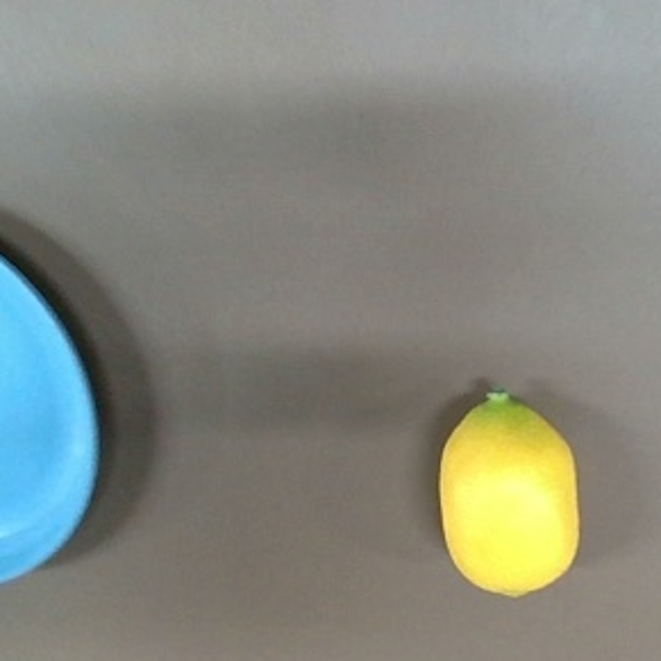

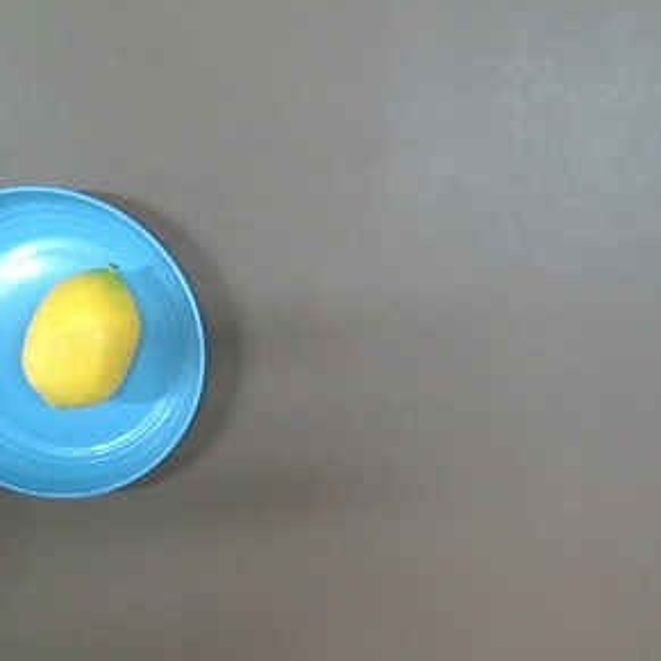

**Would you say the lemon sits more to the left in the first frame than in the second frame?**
No

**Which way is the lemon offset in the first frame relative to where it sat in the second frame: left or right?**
Right

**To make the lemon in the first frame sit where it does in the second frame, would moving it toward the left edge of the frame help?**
Yes

